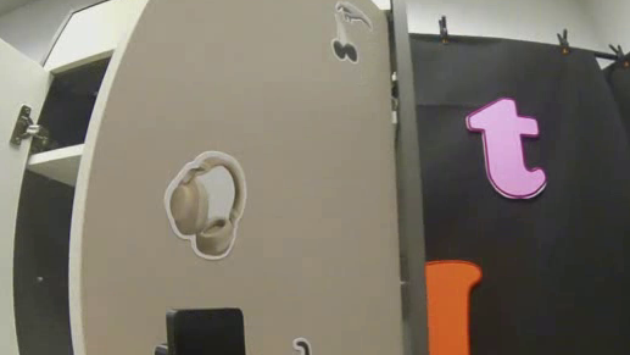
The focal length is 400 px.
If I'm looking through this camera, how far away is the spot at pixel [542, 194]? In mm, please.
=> 737
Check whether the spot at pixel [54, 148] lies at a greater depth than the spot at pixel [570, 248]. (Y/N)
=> N
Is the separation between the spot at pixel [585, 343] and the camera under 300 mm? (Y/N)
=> N
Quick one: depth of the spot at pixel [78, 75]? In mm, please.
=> 492
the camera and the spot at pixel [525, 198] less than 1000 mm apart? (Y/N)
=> Y
